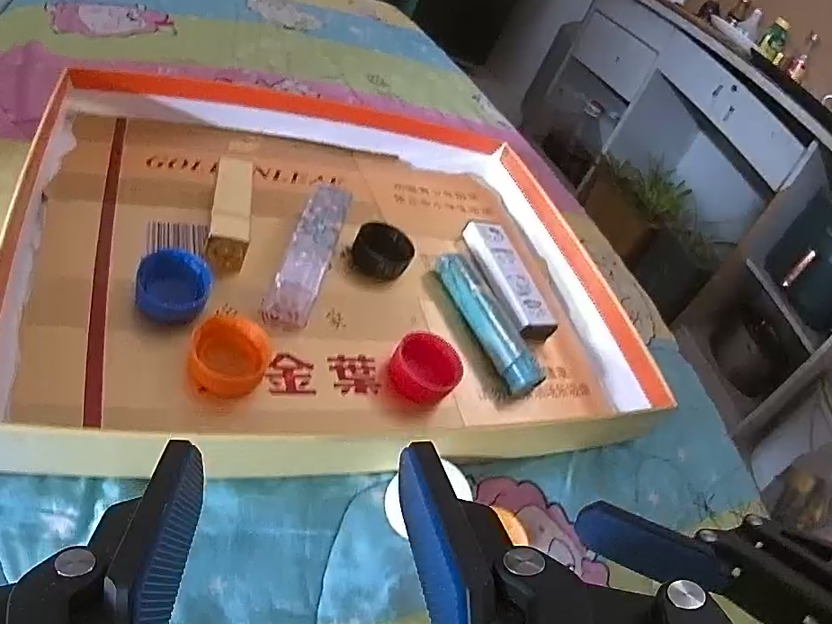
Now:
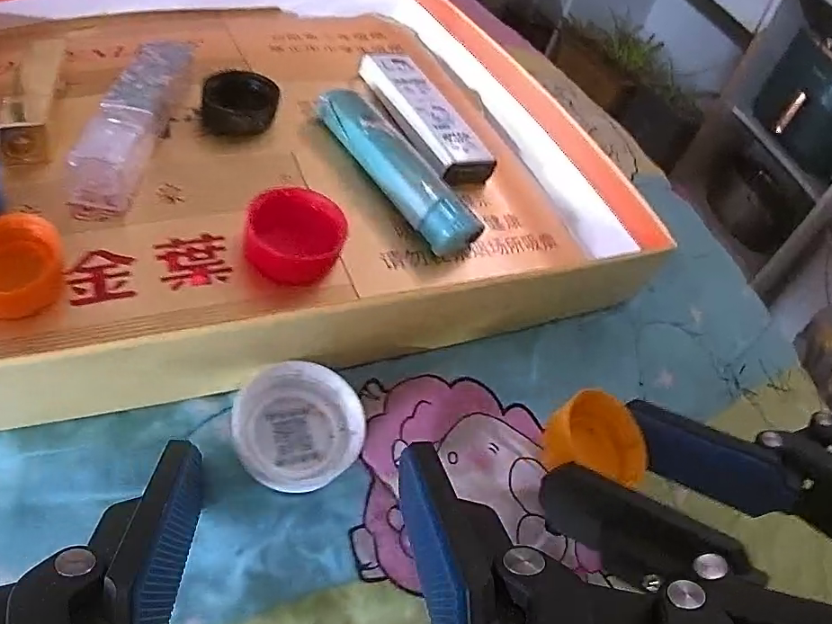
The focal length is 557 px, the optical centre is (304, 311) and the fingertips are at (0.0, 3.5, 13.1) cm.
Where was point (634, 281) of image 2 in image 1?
[642, 427]
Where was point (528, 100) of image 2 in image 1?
[581, 272]
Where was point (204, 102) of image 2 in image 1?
[356, 244]
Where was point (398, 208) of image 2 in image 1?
[490, 355]
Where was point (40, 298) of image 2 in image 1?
[249, 385]
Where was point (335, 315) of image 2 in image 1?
[449, 430]
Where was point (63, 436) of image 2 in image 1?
[270, 488]
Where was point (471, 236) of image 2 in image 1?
[536, 383]
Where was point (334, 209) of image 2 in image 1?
[453, 354]
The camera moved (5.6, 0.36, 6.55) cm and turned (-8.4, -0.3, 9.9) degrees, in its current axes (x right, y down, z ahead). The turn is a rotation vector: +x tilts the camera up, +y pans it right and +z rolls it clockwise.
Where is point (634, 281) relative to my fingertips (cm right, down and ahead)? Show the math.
Same point in image 1: (642, 427)
Lens distortion: too large to triangulate
Depth: about 17.3 cm
Right of the camera: about 11.7 cm
Down from the camera: about -1.0 cm
Offset = (right, down, depth) - fingertips = (11.7, -1.0, 17.3) - (0.0, 3.5, 13.1) = (11.7, -4.5, 4.2) cm
Would closing now pinch that exact spot? no
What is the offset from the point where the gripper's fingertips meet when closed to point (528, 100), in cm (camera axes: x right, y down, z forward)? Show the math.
Same point in image 1: (581, 272)
Lens distortion: too large to triangulate
Depth: about 22.3 cm
Right of the camera: about 10.1 cm
Down from the camera: about -9.5 cm
Offset = (right, down, depth) - fingertips = (10.1, -9.5, 22.3) - (0.0, 3.5, 13.1) = (10.1, -13.0, 9.2) cm
Would closing now pinch that exact spot? no
